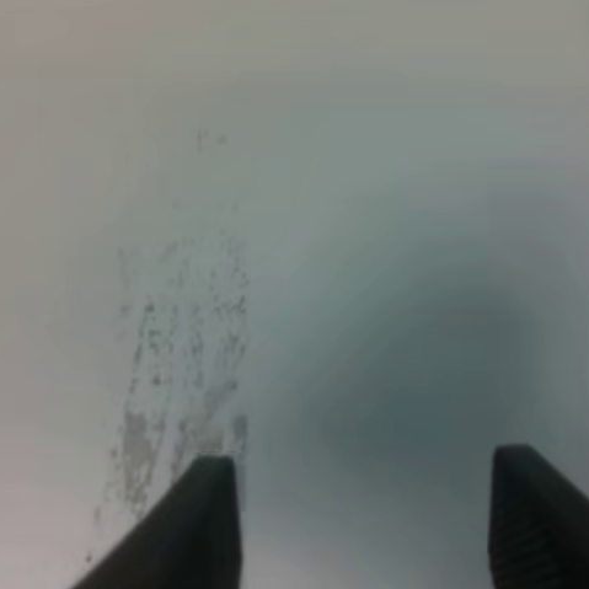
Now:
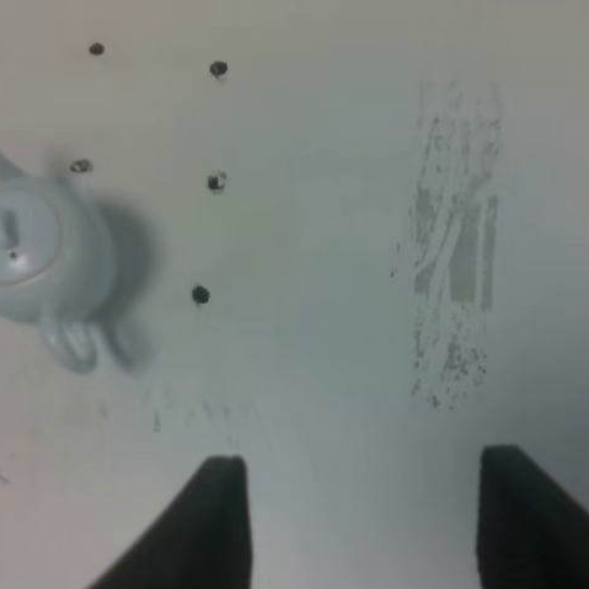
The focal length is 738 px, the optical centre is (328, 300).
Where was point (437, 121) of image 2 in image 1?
[153, 305]
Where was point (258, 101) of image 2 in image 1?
out of view
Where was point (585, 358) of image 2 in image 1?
out of view
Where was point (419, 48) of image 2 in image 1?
[125, 192]
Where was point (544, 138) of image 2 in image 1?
[309, 327]
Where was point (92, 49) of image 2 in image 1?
out of view
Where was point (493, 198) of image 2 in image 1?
[240, 424]
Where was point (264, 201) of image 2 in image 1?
out of view
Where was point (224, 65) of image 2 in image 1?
out of view
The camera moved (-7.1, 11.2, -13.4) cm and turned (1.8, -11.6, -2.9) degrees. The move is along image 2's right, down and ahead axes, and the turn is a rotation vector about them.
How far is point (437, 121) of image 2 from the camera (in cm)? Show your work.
In image 1: (153, 305)
Lens distortion: small
Without the rotation = (153, 305) rotated by (-1.8, 11.6, 2.9) degrees = (305, 323)
Disparity in y = 323 - 121 = 202 px
Pixels from centre = 323 - 300 = 23 px
Depth = (focal length × move down - pixels from centre × move ahead) / disparity = (738 × 11.2 - 23 × (-13.4)) / 202 = (8265.6 - (-308.2)) / 202 = 8573.8 / 202 = 42.4 cm
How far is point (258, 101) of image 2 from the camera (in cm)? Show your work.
In image 1: out of view, so can't triangulate
Depth ≈ 43.5 cm
